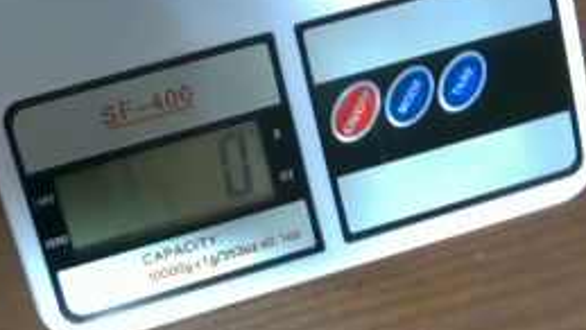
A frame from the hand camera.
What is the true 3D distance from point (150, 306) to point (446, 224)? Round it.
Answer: 8 centimeters
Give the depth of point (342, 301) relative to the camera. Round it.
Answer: 21 centimeters
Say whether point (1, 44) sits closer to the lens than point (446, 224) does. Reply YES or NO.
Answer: YES
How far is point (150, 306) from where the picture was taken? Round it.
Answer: 18 centimeters
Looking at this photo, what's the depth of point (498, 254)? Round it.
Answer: 22 centimeters
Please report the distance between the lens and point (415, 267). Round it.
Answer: 21 centimeters
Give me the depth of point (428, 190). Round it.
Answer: 20 centimeters
